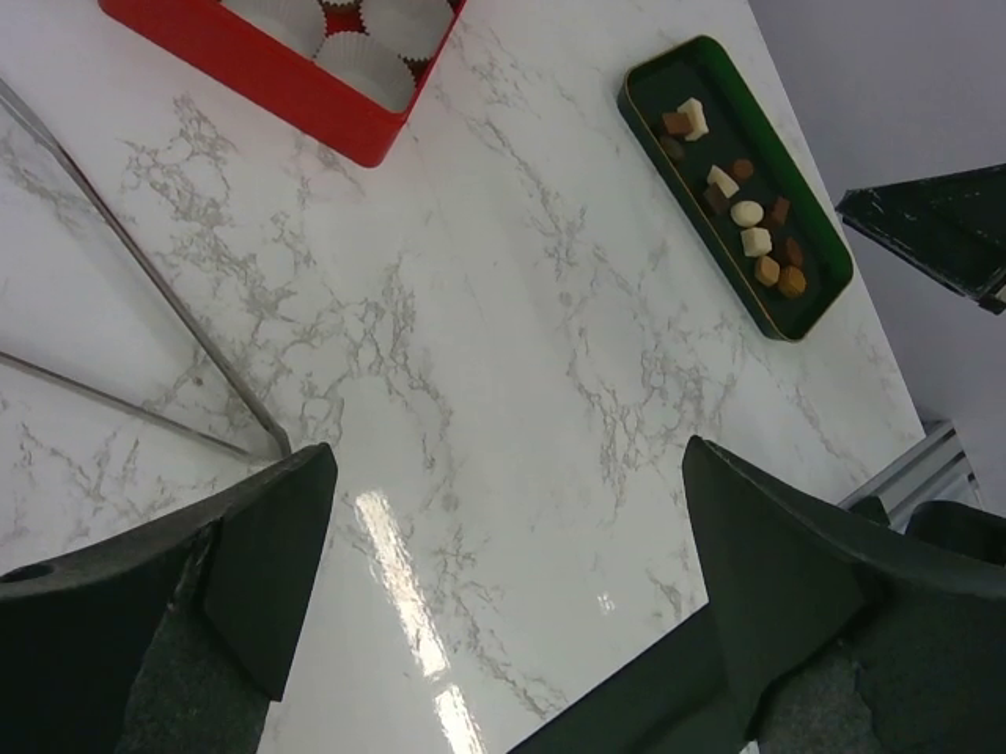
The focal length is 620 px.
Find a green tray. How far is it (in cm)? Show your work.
Position in the image: (660, 84)
Edges: (656, 56), (821, 315)
Apparent size = sqrt((821 - 656)**2 + (315 - 56)**2) = 307 px
True size ~ 31.6 cm
Depth = focal length * true size / apparent size = 620 * 31.6 / 307 = 63.8 cm
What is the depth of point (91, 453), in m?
0.334
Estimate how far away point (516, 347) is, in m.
0.479
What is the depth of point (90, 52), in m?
0.378
